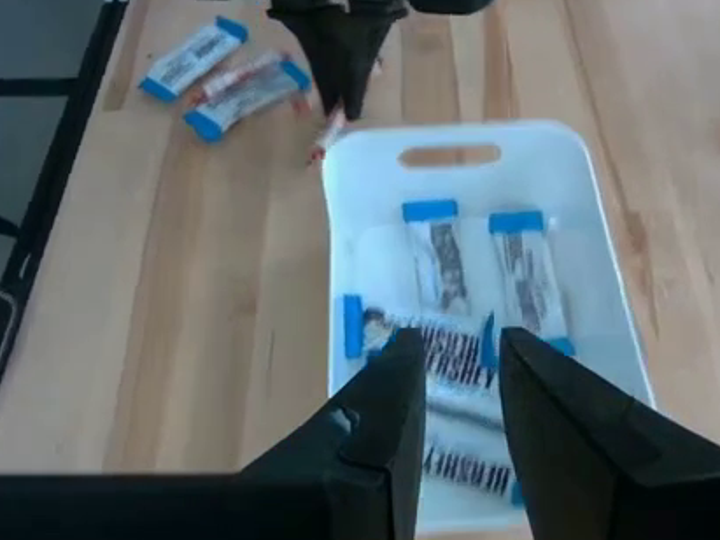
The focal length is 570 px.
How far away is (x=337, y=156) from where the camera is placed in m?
0.300

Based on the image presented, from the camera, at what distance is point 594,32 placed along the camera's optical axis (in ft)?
1.429

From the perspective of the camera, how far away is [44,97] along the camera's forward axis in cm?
167.4

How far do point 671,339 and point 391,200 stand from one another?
0.596ft

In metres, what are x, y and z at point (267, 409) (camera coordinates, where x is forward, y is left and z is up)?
(0.318, 0.049, -0.075)

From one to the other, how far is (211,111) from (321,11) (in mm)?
113

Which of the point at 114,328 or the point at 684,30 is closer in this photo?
the point at 114,328

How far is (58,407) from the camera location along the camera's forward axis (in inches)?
13.03

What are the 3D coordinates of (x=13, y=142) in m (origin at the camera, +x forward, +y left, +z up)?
(1.598, 0.912, 0.337)

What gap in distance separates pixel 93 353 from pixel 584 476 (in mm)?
330

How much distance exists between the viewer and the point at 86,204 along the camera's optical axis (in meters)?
0.397

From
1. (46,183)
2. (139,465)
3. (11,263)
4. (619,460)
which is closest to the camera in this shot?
(619,460)

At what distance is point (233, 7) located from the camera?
19.06 inches

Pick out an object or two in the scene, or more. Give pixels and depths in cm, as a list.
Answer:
- blue-and-white packet [442, 362]: 29.5 cm

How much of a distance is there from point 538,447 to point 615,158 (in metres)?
0.344

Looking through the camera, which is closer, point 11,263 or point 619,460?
point 619,460

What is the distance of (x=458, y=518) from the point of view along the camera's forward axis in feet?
0.891

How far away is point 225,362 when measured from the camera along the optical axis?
334 mm
